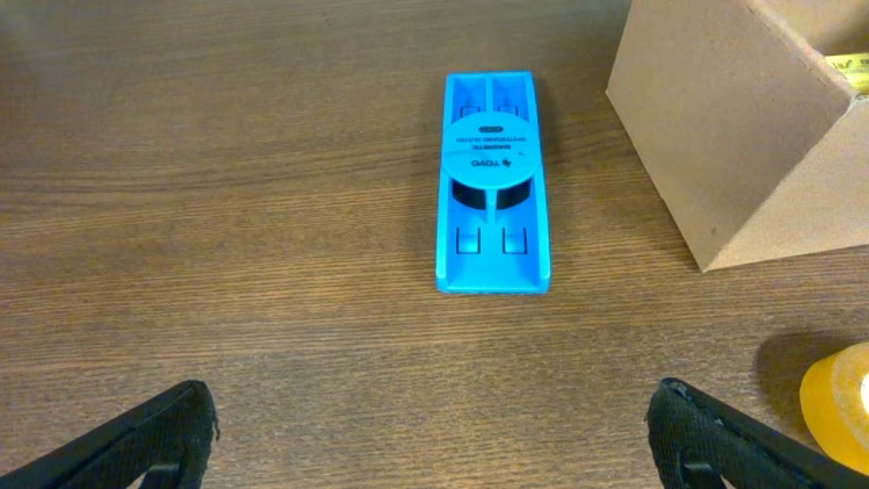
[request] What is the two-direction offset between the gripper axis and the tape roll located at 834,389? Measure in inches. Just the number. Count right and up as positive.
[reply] (+5.8, -1.8)
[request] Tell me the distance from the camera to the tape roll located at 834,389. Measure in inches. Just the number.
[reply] 6.4
